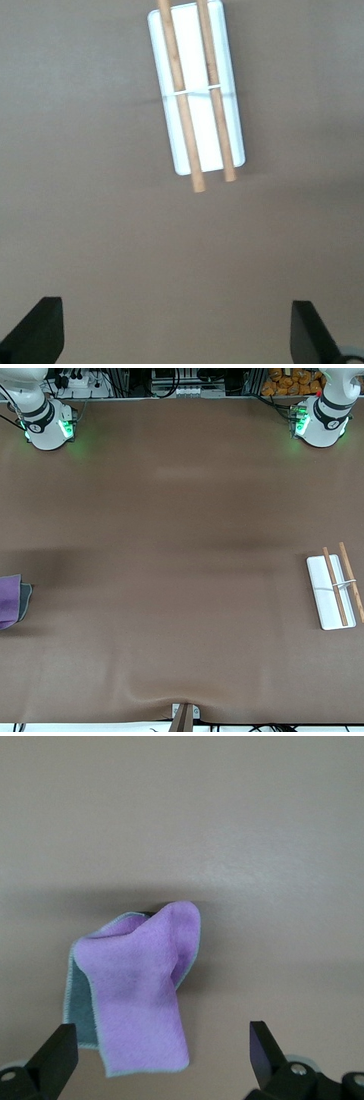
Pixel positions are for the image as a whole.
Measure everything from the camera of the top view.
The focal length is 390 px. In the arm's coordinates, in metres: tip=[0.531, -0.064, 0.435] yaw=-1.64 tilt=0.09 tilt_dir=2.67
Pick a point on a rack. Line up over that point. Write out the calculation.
Rack: at (197, 84)
Where the gripper would land: (203, 182)
Error right in the picture: about -0.010 m
Error up in the picture: about 0.125 m
Picture right, in the arm's axes = (cos(yaw), sin(yaw)) = (cos(-1.64), sin(-1.64)) = (-0.069, -0.998)
Picture up, in the arm's axes = (-sin(yaw), cos(yaw)) = (0.998, -0.069)
Move = error right * picture right + error up * picture up = -0.010 * (-0.069, -0.998) + 0.125 * (0.998, -0.069) = (0.125, 0.001) m
Target = tip + move = (0.531, -0.064) + (0.125, 0.001) = (0.656, -0.063) m
Length of the move = sqrt(0.125^2 + 0.001^2) = 0.125 m
Lined up before the move (within 0.02 m)? 0.125 >= 0.02, so no
